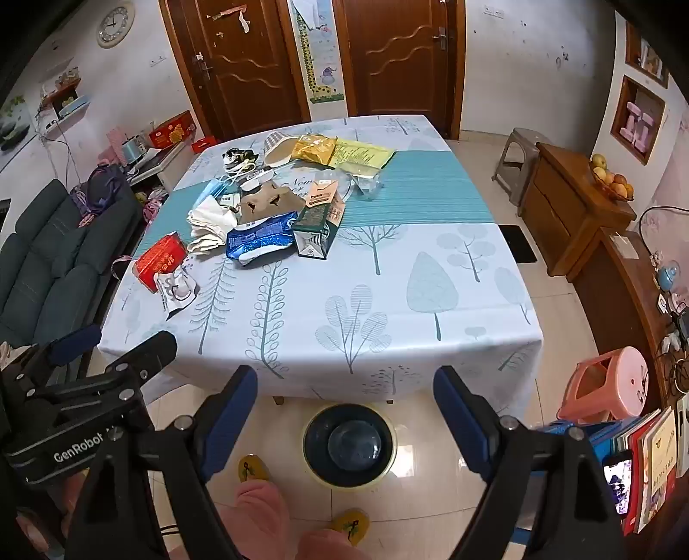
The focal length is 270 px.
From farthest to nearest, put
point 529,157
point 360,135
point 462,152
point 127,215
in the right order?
point 462,152, point 127,215, point 529,157, point 360,135

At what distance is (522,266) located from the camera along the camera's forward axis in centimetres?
106.9

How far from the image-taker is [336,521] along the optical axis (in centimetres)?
60.6

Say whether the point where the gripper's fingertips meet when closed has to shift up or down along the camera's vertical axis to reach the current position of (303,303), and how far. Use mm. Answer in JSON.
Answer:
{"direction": "up", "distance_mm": 28}

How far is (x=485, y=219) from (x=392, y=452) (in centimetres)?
53.8

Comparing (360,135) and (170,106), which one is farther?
(170,106)

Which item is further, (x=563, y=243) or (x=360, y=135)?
(x=563, y=243)

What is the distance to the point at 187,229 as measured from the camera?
41.5 centimetres

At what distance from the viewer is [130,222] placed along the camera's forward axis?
1342 mm

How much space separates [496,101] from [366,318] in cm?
238.2

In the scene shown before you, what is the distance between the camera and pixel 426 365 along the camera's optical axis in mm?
267

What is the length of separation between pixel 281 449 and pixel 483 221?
87.8 cm

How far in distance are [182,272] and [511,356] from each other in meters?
0.466

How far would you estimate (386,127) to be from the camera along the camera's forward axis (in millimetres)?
541

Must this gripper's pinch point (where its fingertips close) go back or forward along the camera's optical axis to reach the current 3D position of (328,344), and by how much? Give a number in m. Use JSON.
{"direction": "forward", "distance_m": 0.135}

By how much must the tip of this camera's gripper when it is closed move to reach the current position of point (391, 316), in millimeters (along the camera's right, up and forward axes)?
(48, 16, 143)

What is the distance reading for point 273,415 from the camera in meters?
0.845

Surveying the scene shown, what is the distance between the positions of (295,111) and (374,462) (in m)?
2.379

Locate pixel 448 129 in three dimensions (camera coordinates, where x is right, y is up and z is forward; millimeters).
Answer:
(884, 1435, 1799)

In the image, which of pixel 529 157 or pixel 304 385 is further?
pixel 529 157

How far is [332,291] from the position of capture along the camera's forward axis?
29.8cm

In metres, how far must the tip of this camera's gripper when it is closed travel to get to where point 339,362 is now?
0.135

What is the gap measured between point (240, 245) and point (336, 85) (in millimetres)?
1887

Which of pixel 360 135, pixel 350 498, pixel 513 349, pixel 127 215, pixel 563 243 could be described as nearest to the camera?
pixel 513 349

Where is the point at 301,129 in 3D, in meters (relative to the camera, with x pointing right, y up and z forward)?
(-0.115, 0.441, 0.591)

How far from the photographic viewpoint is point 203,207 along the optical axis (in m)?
0.337

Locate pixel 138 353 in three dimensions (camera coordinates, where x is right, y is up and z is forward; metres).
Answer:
(-0.105, -0.029, 0.102)
